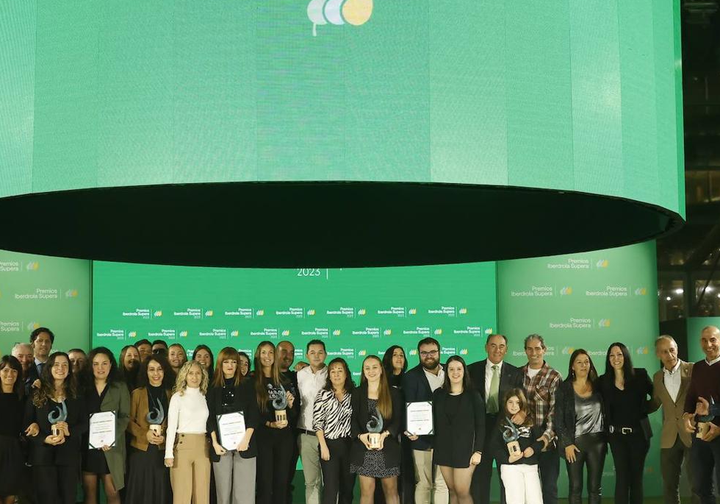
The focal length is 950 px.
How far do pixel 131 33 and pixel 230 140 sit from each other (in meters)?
0.28

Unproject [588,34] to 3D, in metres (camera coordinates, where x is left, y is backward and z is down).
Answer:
(-0.48, -2.00, -0.46)

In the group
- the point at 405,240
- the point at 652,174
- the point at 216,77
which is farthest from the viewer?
the point at 405,240

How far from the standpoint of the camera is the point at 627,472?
261 inches

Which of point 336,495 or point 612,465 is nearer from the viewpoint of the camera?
point 336,495

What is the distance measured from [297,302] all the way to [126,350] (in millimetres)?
3102

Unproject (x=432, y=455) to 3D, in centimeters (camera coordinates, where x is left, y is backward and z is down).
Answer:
(-53, -701, 150)

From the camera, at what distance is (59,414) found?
20.1ft

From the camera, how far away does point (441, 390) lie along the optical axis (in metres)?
6.63

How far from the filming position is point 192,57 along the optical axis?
5.92ft

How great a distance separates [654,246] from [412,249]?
7012mm

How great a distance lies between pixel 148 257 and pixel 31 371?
11.3ft

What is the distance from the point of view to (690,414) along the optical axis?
6.36m

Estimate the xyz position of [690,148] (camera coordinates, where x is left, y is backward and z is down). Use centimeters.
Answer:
(-545, -1566, -170)

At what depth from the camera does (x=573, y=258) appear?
33.2 feet

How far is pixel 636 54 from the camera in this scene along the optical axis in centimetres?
214

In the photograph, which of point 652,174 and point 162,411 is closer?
point 652,174

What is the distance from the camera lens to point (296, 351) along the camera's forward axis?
971cm

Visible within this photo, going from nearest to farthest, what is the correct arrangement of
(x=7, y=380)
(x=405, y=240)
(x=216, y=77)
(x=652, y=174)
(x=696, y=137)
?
(x=216, y=77) → (x=652, y=174) → (x=405, y=240) → (x=7, y=380) → (x=696, y=137)

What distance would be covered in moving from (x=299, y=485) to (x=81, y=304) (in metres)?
2.94

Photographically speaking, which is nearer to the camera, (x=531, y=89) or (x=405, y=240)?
(x=531, y=89)

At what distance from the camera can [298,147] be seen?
70.5 inches

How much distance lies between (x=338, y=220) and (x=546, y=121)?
1.85 metres
